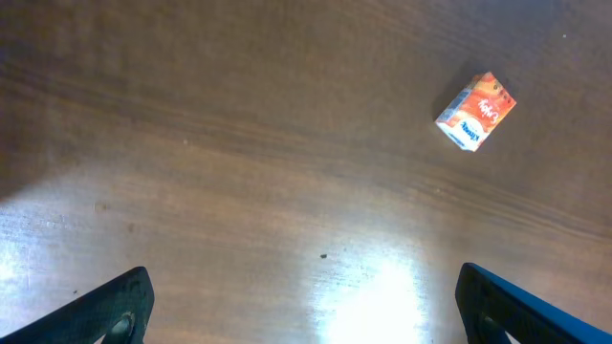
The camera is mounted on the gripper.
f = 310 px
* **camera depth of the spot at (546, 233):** 18 in
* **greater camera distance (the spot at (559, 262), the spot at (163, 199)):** The spot at (559, 262)
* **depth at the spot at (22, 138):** 11 in
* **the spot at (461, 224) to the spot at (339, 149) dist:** 8 in
